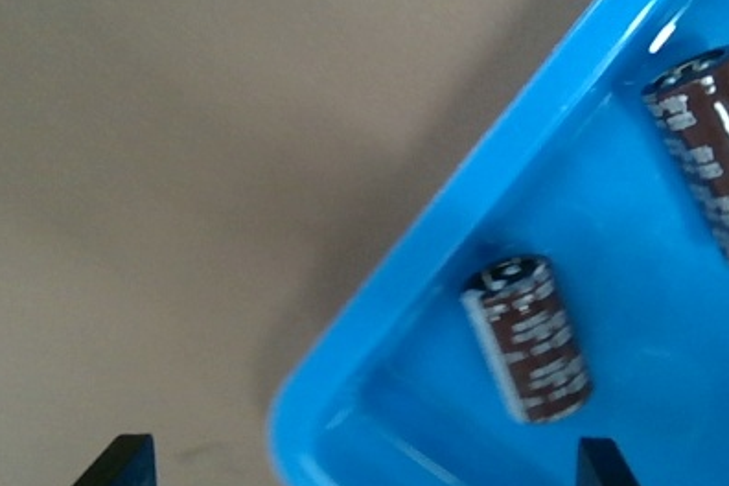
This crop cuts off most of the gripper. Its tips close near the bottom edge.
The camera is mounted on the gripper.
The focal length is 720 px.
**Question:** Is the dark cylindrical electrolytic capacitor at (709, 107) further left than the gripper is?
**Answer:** no

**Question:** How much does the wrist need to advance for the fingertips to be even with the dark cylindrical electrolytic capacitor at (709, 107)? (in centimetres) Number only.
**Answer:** 3.6

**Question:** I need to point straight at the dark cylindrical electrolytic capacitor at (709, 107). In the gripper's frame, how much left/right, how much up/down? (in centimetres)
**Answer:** 9.1 right; 8.6 up

